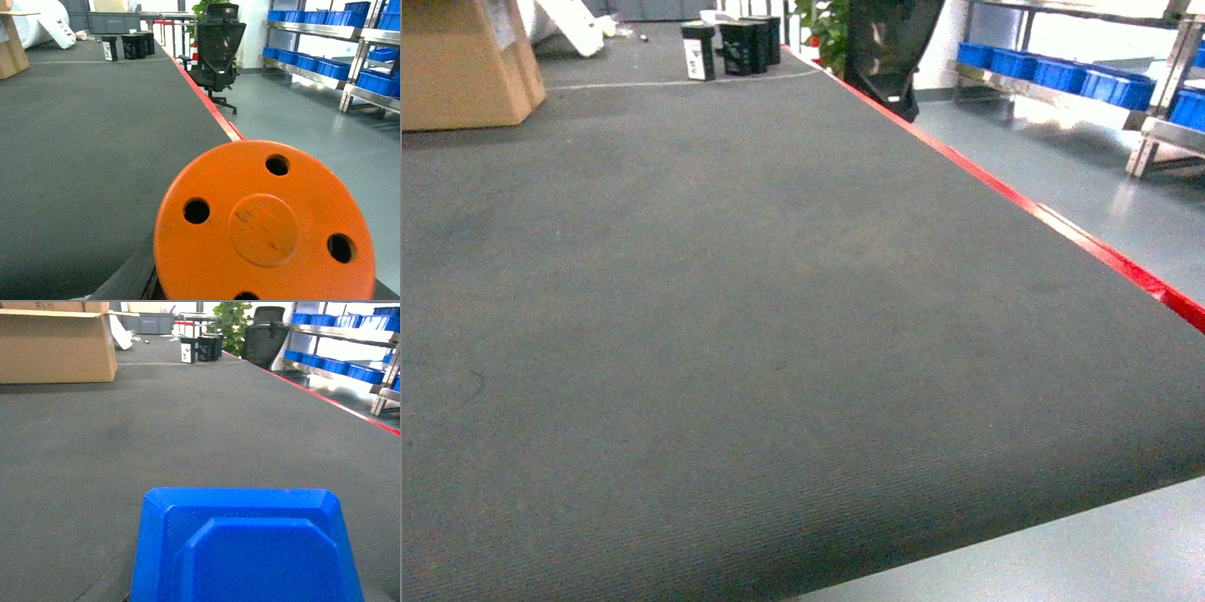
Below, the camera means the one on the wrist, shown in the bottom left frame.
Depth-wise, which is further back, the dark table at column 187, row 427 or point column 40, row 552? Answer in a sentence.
I'd go with the dark table at column 187, row 427.
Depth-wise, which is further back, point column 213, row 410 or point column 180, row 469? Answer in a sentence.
I'd go with point column 213, row 410.
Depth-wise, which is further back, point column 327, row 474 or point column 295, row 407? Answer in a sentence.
I'd go with point column 295, row 407.
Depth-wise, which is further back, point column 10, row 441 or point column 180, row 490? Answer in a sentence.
I'd go with point column 10, row 441.
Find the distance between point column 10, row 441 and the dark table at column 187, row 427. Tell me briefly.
About 418 millimeters.
